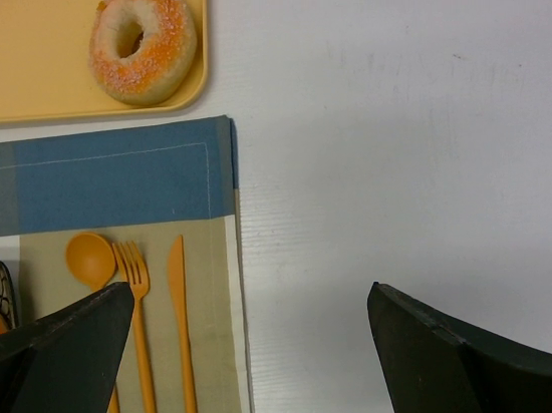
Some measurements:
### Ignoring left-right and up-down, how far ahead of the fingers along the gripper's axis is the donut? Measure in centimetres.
21.5cm

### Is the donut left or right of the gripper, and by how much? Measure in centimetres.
Left 7.9cm

